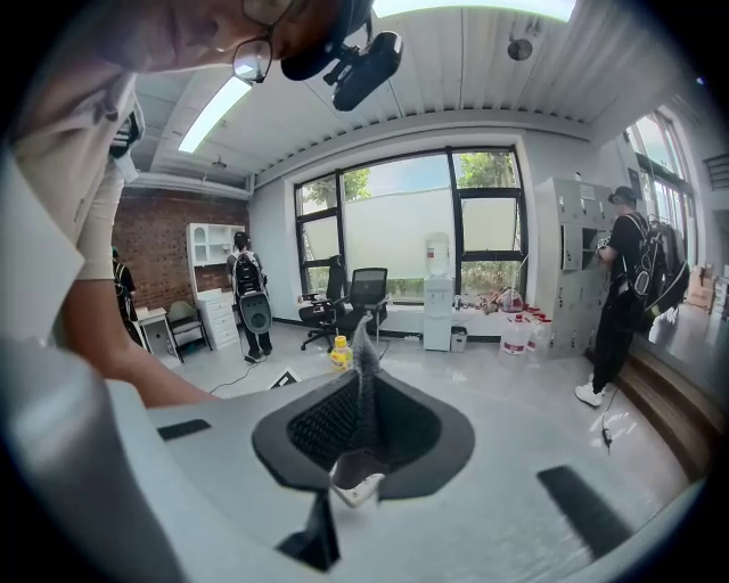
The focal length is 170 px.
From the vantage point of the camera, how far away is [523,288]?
1848 mm

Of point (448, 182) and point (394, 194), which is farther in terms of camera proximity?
point (394, 194)

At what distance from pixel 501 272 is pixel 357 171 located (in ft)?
8.893

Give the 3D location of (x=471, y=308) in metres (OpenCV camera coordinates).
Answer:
(1.390, 0.283, 2.067)

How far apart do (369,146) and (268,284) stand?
3.084 meters

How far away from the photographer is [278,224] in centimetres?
287.7

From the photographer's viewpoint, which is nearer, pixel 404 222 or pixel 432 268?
pixel 432 268

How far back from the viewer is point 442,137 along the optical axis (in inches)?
66.57

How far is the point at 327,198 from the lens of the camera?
2.782 m

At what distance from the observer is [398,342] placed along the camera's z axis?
7.268 feet

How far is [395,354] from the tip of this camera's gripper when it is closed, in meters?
2.007

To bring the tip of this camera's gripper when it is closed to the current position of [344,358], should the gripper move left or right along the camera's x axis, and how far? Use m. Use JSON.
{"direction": "left", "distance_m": 0.055}

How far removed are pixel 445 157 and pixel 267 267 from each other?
3.673m

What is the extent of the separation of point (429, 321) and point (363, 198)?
6.876 feet

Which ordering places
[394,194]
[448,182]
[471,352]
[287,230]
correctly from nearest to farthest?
[471,352] < [448,182] < [394,194] < [287,230]

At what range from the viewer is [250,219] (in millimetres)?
3147

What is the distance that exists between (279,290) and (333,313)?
5.452 ft

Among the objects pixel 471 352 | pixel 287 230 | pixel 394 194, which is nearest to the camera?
pixel 471 352

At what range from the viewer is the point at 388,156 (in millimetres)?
2240

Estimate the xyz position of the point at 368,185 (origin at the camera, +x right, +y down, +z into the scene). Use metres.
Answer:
(0.027, -1.632, 2.502)

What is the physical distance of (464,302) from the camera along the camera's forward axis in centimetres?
210.0

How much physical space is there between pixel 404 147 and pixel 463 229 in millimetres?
1417

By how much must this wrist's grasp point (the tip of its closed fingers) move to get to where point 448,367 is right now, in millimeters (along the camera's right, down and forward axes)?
(855, 786, 1481)

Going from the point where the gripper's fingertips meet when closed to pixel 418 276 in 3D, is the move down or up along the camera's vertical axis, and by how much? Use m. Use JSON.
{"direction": "up", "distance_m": 0.215}

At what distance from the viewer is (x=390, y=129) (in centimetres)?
177.9

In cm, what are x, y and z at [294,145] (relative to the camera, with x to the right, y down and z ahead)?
(-113.4, -222.5, 210.8)
